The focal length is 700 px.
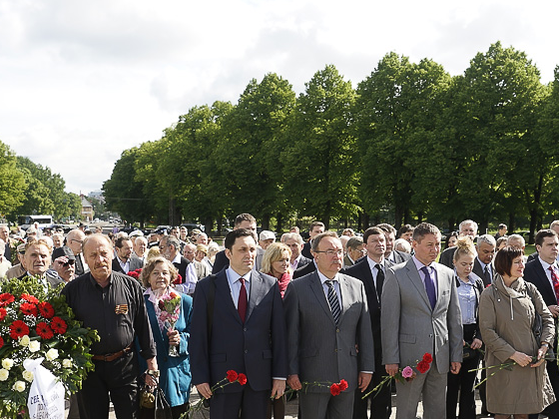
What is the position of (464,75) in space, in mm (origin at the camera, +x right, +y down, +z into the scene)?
(10855, -7774, 41853)

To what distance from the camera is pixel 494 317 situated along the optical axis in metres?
5.77

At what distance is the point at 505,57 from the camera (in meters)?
41.2

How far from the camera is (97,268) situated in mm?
5330

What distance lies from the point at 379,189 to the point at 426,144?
4.20 metres

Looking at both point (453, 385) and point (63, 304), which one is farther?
point (453, 385)

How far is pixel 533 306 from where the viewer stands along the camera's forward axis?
578 centimetres

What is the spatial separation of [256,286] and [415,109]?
39.1 metres

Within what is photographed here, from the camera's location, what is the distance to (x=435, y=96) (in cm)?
4223

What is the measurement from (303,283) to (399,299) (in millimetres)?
831

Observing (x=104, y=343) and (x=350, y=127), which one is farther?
(x=350, y=127)

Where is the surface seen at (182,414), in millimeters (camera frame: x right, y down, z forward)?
(-848, 1787, 6016)

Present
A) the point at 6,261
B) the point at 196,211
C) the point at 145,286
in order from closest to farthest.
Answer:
the point at 145,286, the point at 6,261, the point at 196,211

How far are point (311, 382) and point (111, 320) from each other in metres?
1.59

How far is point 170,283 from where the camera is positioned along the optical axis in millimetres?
6509

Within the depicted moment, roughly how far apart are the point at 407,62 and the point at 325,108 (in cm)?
608

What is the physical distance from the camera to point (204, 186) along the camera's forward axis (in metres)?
54.3

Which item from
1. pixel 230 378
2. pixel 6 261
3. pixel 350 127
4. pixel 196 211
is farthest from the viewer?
pixel 196 211

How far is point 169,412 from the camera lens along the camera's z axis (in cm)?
606

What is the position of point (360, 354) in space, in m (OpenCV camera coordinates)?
(0.66, 1.17, 5.56)

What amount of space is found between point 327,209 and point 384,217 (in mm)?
21581

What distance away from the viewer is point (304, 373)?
5.40 metres
